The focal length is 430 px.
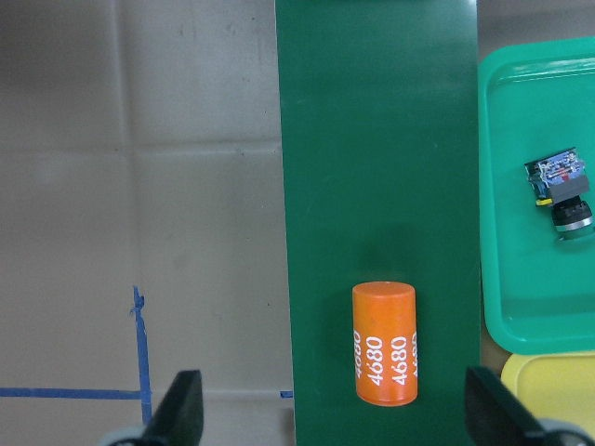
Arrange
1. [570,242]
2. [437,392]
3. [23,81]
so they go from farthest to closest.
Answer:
1. [23,81]
2. [570,242]
3. [437,392]

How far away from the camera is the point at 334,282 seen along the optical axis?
0.337 m

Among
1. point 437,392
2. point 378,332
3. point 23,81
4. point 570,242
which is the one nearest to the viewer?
point 378,332

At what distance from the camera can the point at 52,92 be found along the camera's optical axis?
0.416 meters

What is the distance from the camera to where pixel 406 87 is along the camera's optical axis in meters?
0.319

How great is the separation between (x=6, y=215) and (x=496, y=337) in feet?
1.584

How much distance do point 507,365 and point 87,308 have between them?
402 millimetres

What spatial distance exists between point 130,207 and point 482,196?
1.065ft

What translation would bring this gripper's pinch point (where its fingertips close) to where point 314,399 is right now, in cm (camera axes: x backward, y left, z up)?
(-18.6, 0.1, -8.4)

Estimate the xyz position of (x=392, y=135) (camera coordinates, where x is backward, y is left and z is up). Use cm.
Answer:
(-32.3, -6.7, 6.4)

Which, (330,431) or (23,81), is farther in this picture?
(23,81)

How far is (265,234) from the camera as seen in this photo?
0.411 metres

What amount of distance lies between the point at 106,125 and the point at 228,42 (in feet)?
0.467

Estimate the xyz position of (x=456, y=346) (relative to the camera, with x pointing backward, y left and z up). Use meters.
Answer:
(-0.334, -0.120, -0.098)

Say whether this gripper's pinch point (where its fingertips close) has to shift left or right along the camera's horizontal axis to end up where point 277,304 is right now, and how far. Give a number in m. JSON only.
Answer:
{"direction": "left", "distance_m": 0.036}

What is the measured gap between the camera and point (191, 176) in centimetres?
41.2

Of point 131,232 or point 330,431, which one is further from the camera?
point 131,232

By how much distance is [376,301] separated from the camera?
30.6 cm

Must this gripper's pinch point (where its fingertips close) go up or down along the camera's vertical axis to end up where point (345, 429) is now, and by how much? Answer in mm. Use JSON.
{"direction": "down", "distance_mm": 110}

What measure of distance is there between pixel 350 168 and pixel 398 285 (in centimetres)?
9.6

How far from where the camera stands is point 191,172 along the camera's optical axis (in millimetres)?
411

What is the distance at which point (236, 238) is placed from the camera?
0.414 meters

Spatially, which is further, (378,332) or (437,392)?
(437,392)

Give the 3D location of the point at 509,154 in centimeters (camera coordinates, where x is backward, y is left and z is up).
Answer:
(-38.6, -18.6, 5.9)

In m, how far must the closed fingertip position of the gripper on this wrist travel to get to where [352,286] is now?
0.179

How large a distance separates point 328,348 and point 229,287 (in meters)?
0.126

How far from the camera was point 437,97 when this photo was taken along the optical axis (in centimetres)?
31.8
